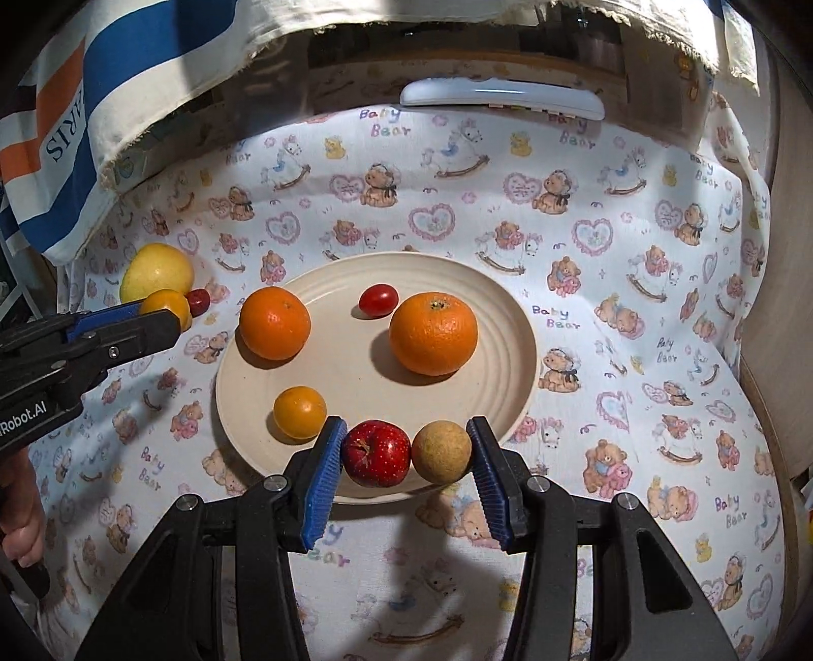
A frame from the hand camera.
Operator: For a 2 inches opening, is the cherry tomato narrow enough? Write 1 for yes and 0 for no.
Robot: 1
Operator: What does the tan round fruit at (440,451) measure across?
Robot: 0.8 inches
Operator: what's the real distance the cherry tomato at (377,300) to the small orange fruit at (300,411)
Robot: 3.9 inches
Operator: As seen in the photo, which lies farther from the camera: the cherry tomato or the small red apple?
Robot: the cherry tomato
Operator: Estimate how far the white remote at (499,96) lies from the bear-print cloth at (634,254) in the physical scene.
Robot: 6.3 inches
